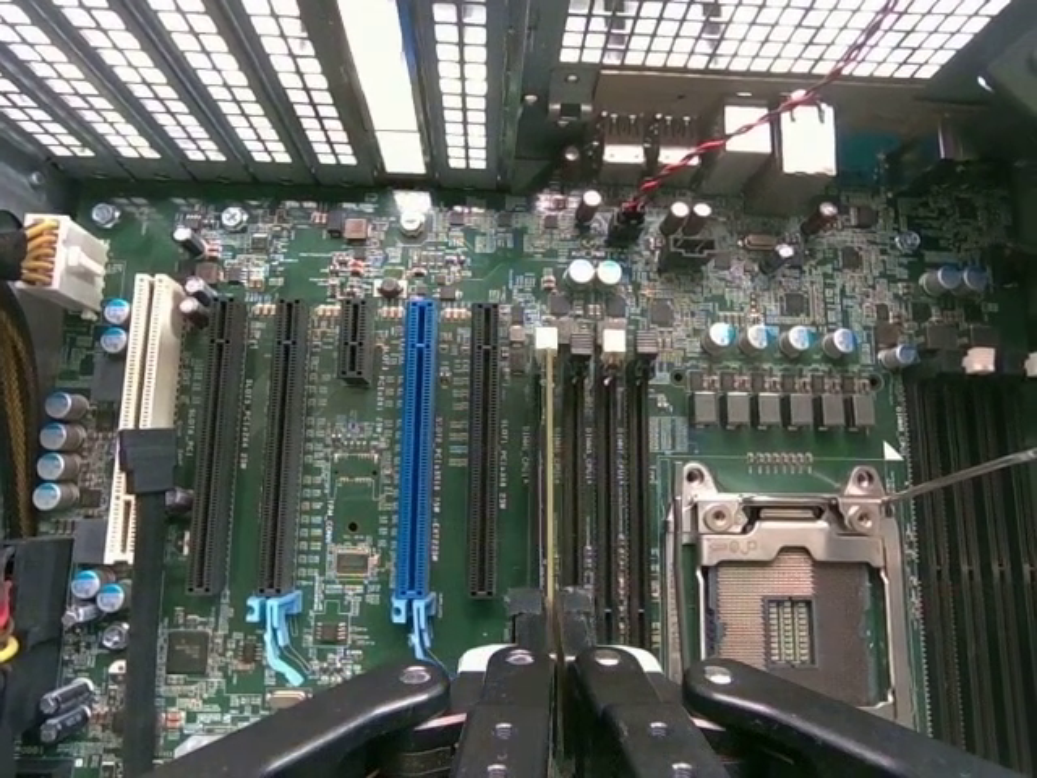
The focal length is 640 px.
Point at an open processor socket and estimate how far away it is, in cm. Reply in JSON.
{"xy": [793, 603], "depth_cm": 19.6}
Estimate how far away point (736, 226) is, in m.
0.218
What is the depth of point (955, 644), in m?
0.197
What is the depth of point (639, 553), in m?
0.196
